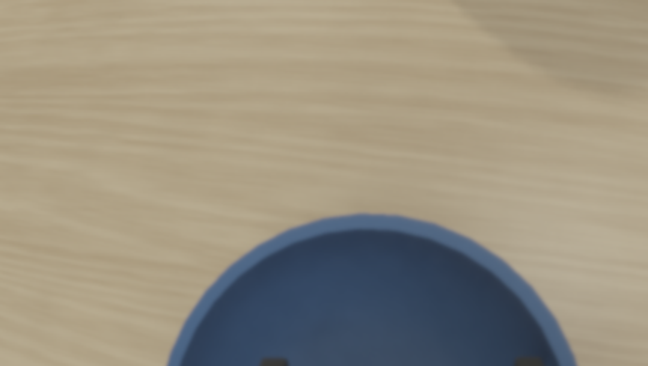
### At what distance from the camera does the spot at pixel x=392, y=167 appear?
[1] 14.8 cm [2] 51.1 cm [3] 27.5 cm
1

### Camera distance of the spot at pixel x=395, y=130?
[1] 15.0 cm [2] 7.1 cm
1

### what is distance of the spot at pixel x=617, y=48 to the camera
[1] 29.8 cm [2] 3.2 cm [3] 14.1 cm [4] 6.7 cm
3

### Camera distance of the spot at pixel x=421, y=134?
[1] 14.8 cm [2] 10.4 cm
1

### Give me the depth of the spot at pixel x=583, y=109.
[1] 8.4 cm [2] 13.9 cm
2

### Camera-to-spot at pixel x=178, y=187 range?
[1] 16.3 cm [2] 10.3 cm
1

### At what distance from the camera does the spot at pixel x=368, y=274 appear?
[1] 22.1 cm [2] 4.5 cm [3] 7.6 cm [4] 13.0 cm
4

